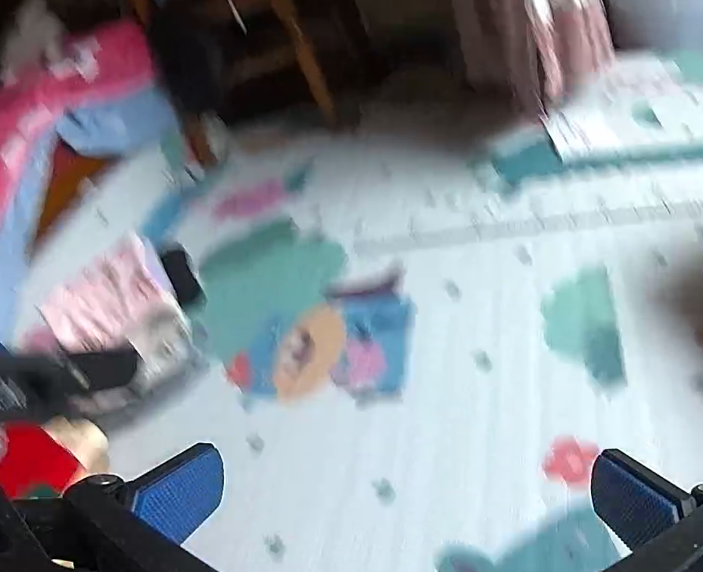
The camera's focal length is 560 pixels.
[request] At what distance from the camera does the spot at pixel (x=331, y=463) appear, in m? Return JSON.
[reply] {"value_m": 0.555}
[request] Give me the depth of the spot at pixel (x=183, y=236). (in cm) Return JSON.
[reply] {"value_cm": 106.1}
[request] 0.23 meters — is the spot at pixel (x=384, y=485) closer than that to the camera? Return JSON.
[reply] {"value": false}
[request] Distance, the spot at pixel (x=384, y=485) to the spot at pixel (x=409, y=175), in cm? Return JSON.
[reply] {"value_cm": 59.0}
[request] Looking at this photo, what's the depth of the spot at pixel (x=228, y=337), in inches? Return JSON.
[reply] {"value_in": 30.4}
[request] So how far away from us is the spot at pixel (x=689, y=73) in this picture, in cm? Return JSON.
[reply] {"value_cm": 96.9}
